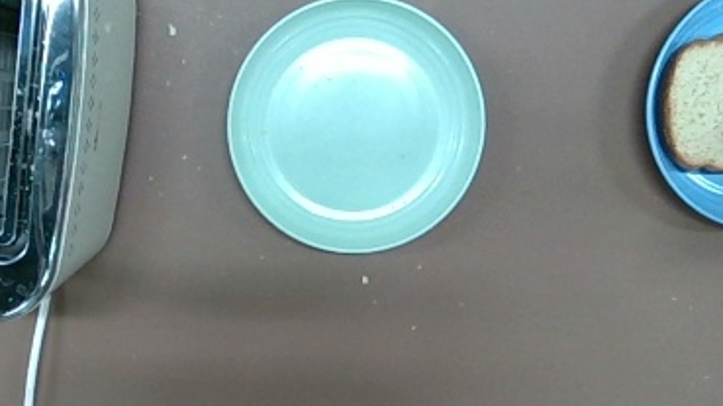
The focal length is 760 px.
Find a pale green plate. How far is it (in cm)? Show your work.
Position in the image: (359, 114)
Opposite edges: (228, 124), (484, 124)
Size in the image = 484 - 228 = 256 px
True size ≈ 19.9 cm
Depth = focal length × true size / size in the image = 760 × 19.9 / 256 = 59.1 cm
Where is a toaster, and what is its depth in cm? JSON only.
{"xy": [10, 206], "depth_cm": 43.8}
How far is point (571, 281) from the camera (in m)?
0.628
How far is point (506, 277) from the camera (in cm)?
62.8
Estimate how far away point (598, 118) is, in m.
0.610
